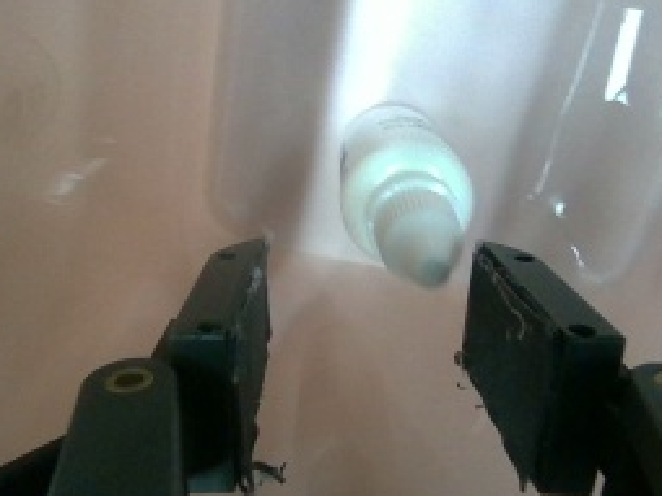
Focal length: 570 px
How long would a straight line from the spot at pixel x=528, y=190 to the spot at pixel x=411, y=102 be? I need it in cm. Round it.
5 cm.
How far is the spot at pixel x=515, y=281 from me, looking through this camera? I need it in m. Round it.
0.09 m.
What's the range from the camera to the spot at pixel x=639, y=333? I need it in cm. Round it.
19 cm.
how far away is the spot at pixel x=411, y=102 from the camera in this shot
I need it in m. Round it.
0.17 m.
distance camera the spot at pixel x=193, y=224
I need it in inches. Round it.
7 in.
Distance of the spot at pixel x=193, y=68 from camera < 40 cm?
Yes.
